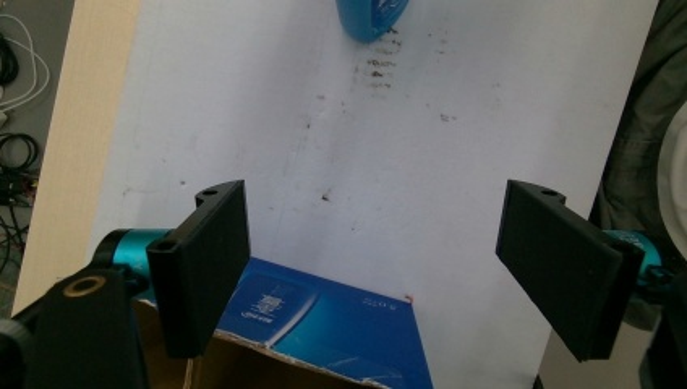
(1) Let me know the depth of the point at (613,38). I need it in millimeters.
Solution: 334 mm
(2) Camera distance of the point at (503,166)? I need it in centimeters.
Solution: 34.8 cm
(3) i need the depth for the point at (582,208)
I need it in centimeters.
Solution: 34.5 cm
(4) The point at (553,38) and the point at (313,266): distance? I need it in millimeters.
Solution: 328 mm
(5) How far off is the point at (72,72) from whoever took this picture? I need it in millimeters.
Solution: 404 mm
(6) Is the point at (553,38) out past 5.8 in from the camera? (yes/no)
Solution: Yes
